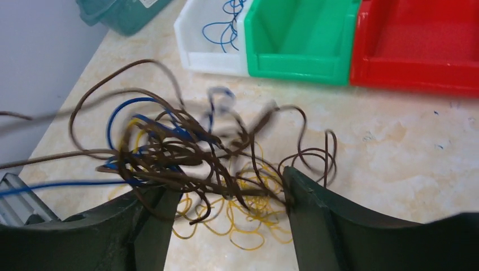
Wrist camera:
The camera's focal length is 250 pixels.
so is the shallow white plastic bin at (205, 59) left of the tool tip or what Answer: yes
so is the red plastic bin at (416, 48) left of the tool tip or what Answer: no
How far ahead of your fingertips is the shallow white plastic bin at (205, 59), counting only the way the gripper faces, in centimeters? Answer: 22.6 cm
remaining end effector advance to the red plastic bin at (416, 48), in centimeters? Answer: 15.8 cm
